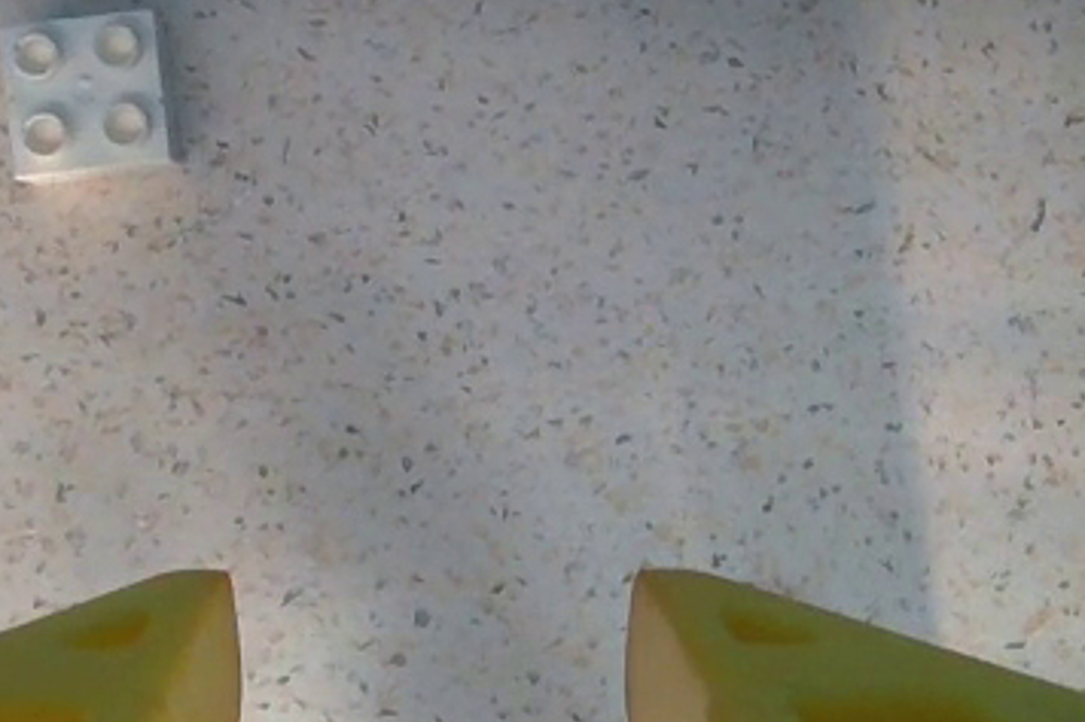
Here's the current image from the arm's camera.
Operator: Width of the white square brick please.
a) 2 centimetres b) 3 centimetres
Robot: b
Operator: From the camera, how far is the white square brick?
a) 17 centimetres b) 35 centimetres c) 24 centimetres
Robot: c
